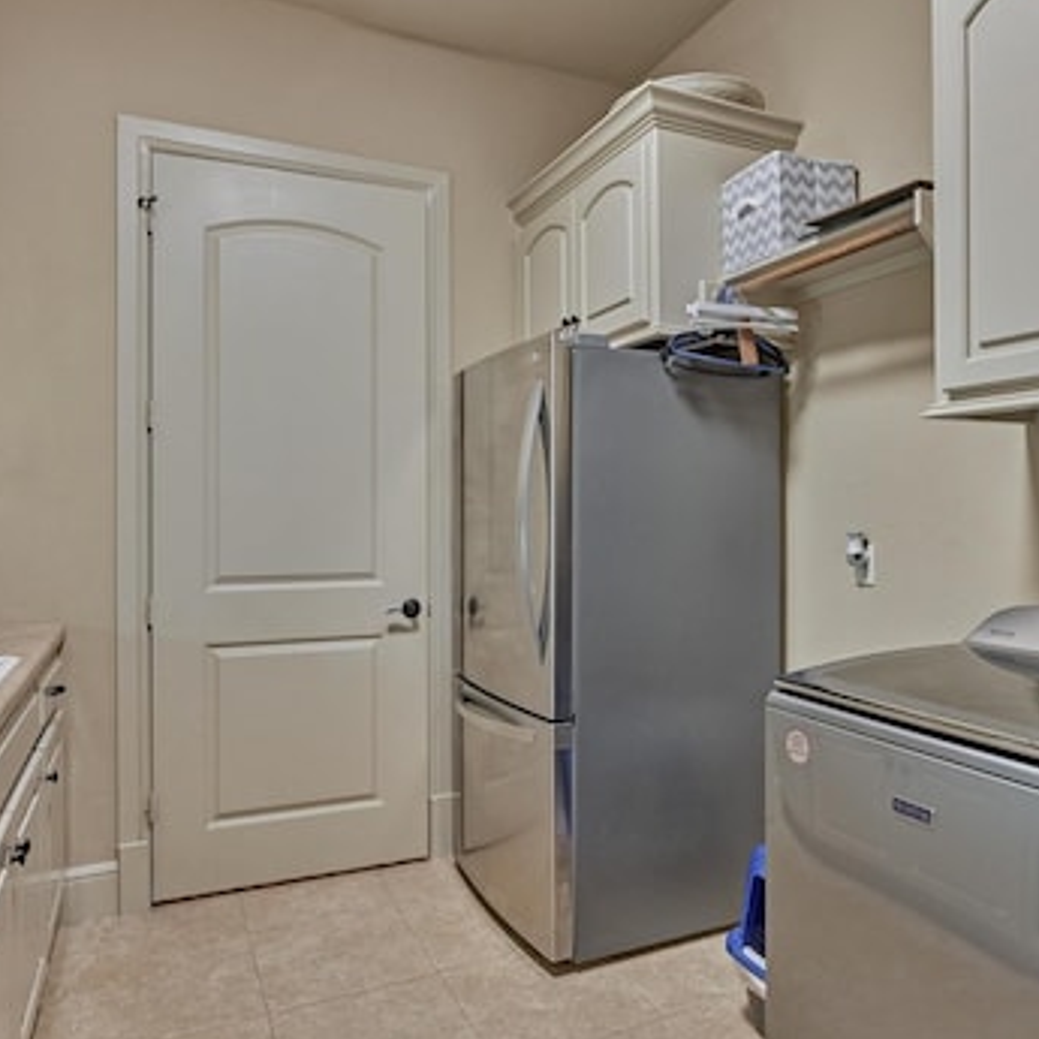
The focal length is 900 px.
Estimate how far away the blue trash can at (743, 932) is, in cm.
219.3
